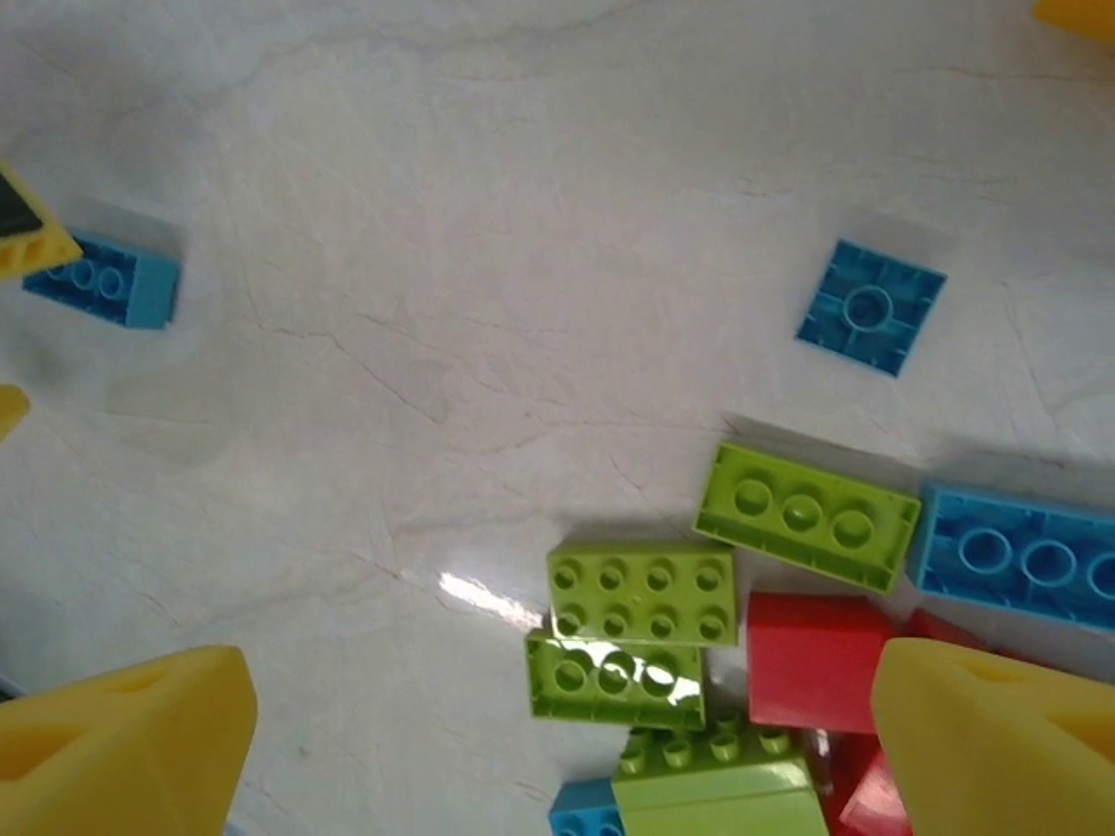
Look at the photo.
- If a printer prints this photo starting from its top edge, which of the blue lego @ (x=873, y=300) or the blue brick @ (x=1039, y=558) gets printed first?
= the blue lego
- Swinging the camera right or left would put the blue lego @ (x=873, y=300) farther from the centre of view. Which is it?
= left
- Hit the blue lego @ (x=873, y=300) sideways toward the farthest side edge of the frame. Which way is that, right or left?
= left
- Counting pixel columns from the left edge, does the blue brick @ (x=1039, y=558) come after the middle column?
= yes
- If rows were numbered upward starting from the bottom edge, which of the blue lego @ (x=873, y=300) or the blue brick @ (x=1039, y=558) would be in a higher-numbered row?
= the blue lego
